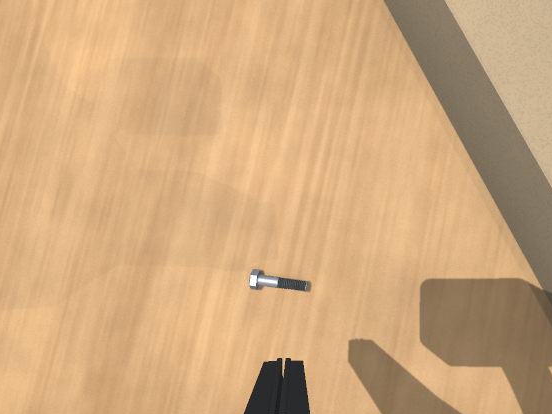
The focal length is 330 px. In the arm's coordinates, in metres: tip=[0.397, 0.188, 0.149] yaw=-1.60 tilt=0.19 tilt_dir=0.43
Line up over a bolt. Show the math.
Bolt: pixel (275, 282)
Where the gripper would land: (309, 306)
Gap right in the picture ≈ -0.017 m
Gap up in the picture ≈ 0.013 m
Picture right, in the arm's axes = (cos(yaw), sin(yaw)) = (cos(-1.60), sin(-1.60)) = (-0.029, -1.000)
Picture up, in the arm's axes = (-sin(yaw), cos(yaw)) = (1.000, -0.029)
Move = gap right × picture right + gap up × picture up = -0.017 × (-0.029, -1.000) + 0.013 × (1.000, -0.029) = (0.013, 0.017) m
Target = tip + move = (0.397, 0.188) + (0.013, 0.017) = (0.410, 0.205) m
Length of the move = √(0.013² + 0.017²) = 0.021 m
Lined up before the move (within 0.02 m)? 0.021 ≥ 0.02, so no
